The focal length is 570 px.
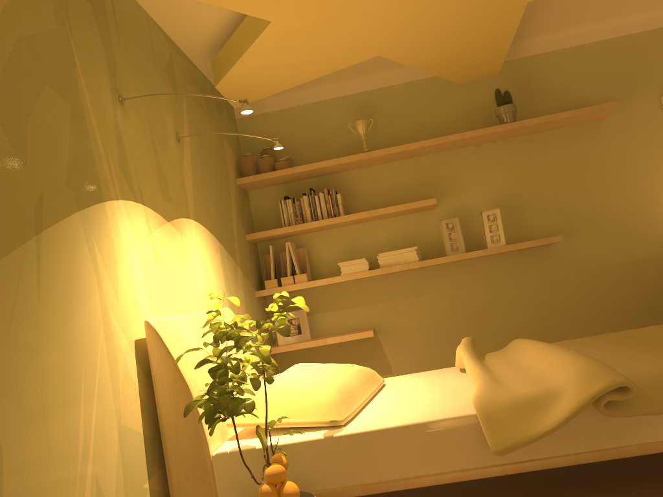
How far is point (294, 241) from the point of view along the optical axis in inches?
168

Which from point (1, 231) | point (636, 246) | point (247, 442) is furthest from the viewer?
point (636, 246)

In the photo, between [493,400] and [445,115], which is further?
[445,115]

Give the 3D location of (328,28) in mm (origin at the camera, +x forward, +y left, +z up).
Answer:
(2838, 14, 1087)

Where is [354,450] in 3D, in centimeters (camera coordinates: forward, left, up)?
(197, -8, -69)

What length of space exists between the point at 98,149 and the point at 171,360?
2.64 feet

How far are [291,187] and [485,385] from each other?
8.49ft

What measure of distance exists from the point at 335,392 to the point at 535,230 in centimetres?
246

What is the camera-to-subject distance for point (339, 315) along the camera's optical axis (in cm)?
419

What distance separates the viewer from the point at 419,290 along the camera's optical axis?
163 inches

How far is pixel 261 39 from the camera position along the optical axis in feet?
9.25

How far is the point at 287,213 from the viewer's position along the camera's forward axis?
13.3ft

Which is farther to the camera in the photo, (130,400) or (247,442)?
(247,442)

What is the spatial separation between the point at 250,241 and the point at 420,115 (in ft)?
5.06

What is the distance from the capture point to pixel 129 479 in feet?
6.09

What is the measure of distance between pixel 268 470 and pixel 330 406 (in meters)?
0.47

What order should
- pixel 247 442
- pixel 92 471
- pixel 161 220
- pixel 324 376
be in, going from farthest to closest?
1. pixel 161 220
2. pixel 324 376
3. pixel 247 442
4. pixel 92 471

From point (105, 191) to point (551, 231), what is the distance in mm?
3092

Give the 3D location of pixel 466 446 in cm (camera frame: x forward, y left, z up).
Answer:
(193, -45, -66)

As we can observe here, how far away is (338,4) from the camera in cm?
261

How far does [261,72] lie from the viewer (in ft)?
10.6

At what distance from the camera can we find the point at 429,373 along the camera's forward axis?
2.88 metres

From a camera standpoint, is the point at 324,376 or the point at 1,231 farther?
the point at 324,376
